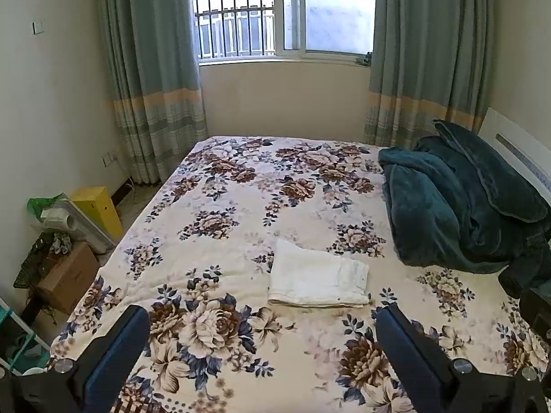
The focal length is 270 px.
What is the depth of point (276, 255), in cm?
87.1
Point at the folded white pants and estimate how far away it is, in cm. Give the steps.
Location: (318, 281)
Endpoints: (271, 269), (366, 285)
Apparent size = √((366 − 271)² + (285 − 269)²) = 96 px
Physical size ≈ 29.9 cm
Distance from the camera = focal length × physical size ÷ apparent size = 270 × 29.9 ÷ 96 = 84.1 cm
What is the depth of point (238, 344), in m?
0.662
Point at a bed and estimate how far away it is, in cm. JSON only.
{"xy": [242, 375], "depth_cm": 59.4}
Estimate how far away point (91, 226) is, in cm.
144.0
